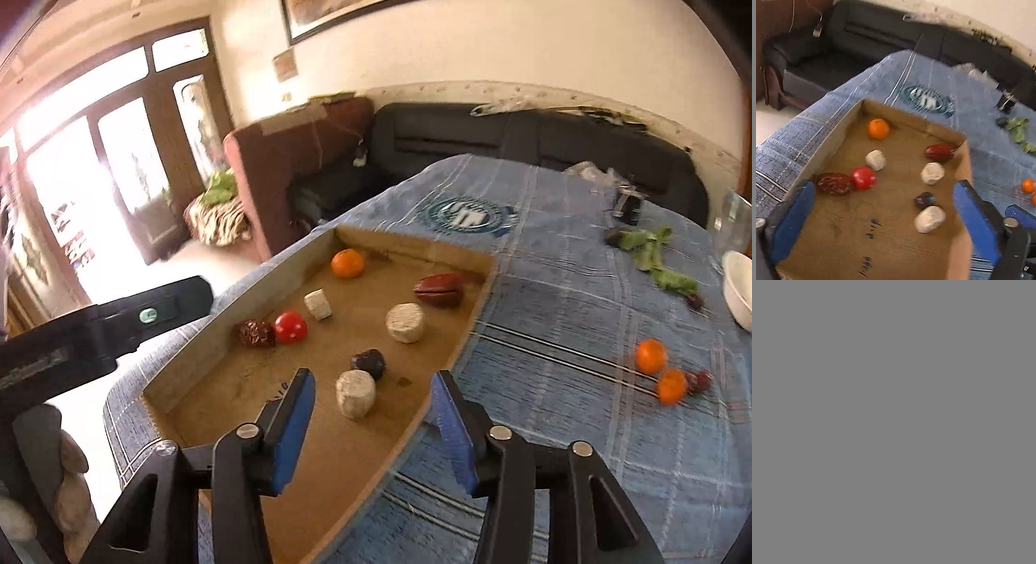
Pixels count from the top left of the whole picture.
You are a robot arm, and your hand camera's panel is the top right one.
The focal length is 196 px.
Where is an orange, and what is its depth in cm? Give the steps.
Position in the image: (878, 129)
Edge pixels: (866, 129), (890, 129)
Apparent size = 890 - 866 = 24 px
Physical size ≈ 3.8 cm
Distance = focal length * physical size / apparent size = 196 * 3.8 / 24 = 31.0 cm
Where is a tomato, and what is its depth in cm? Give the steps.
Position in the image: (864, 177)
Edge pixels: (851, 181), (875, 175)
Apparent size = sqrt((875 - 851)^2 + (181 - 175)^2) = 25 px
Physical size ≈ 3.1 cm
Distance = focal length * physical size / apparent size = 196 * 3.1 / 25 = 24.3 cm
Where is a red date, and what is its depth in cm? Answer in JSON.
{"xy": [939, 151], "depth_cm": 30.9}
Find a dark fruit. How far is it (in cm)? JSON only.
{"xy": [924, 199], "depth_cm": 23.0}
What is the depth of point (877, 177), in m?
0.264
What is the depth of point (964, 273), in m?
0.153
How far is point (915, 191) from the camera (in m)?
0.261
